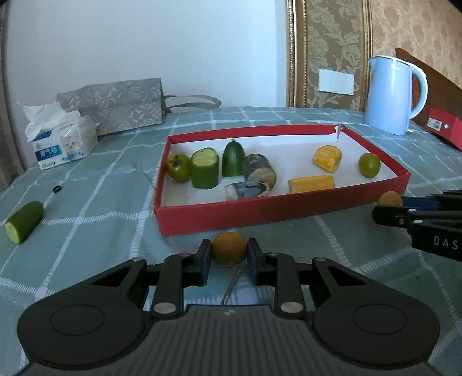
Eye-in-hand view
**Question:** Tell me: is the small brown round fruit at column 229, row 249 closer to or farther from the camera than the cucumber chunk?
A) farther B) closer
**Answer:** B

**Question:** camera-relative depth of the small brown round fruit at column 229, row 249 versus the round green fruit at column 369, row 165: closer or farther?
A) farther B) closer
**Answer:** B

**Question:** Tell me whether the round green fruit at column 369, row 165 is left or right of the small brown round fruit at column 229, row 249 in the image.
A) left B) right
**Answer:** B

